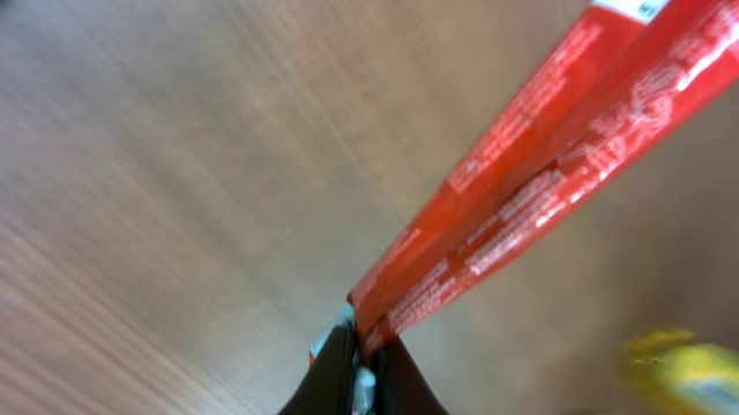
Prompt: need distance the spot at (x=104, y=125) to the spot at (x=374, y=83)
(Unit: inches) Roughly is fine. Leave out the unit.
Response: 4

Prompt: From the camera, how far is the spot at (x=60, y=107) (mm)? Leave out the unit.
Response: 140

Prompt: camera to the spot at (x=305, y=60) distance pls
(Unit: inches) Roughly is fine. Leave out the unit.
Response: 6

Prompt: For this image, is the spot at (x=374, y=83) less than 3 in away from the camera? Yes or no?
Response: no

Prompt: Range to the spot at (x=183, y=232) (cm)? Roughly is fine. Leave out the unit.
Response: 16

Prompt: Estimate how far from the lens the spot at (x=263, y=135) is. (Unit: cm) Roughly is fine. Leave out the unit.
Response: 17

